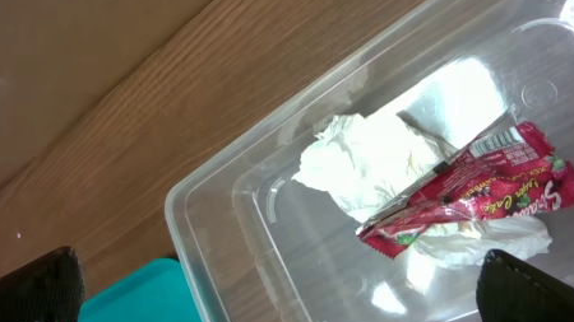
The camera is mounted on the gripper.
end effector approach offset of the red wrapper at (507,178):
14.0 centimeters
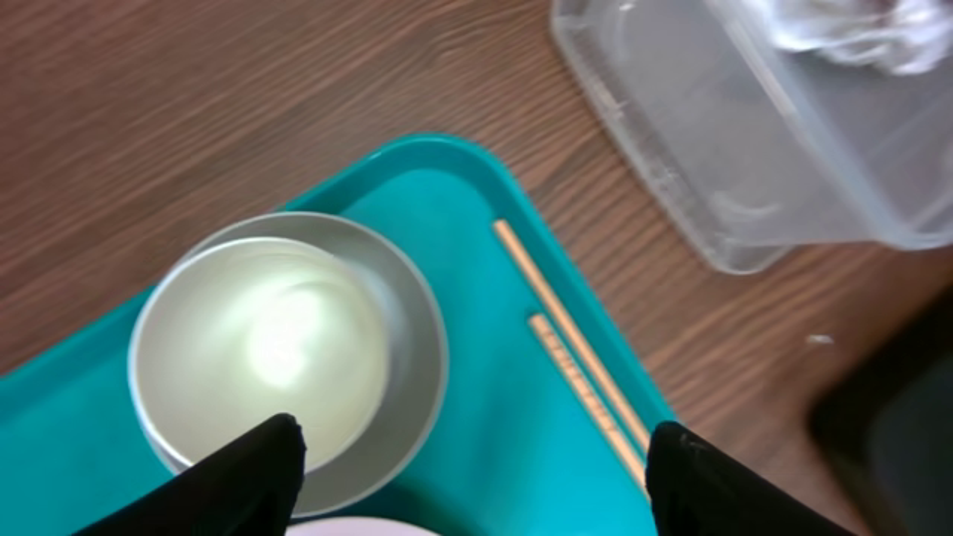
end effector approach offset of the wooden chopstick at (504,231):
16.4 centimeters
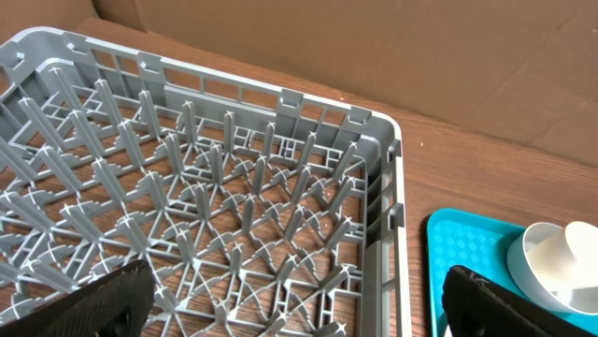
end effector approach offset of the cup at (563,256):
21.5 centimeters
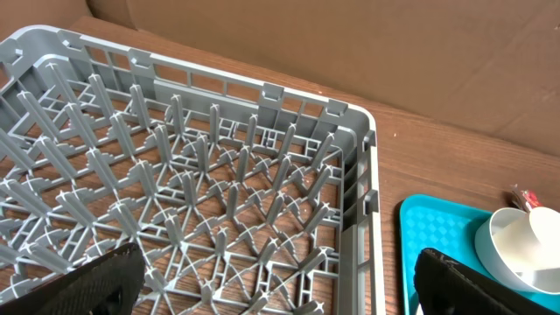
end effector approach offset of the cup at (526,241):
21.5 centimeters
